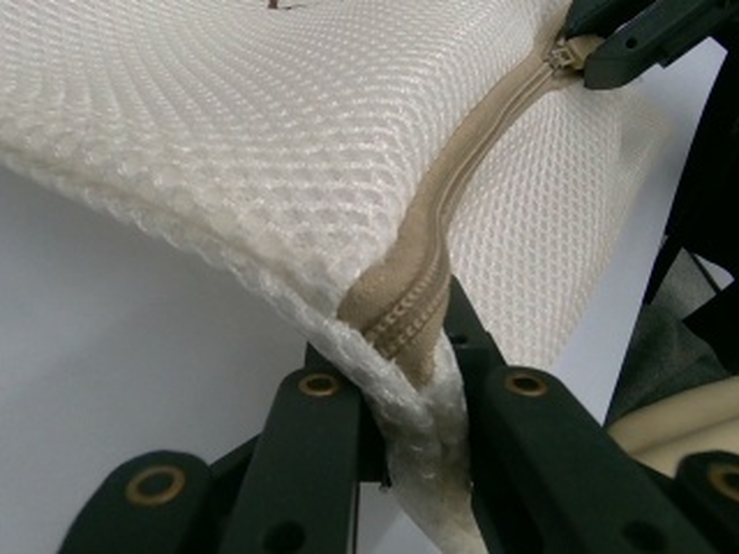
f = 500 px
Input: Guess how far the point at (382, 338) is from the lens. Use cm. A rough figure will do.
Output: 7 centimetres
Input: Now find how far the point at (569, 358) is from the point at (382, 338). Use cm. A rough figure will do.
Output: 11 centimetres
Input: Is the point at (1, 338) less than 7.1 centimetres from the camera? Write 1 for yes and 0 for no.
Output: 0
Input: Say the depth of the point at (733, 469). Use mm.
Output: 57 millimetres
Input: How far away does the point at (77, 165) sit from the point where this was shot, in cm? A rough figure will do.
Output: 8 centimetres
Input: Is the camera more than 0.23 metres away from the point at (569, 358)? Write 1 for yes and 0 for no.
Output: 0
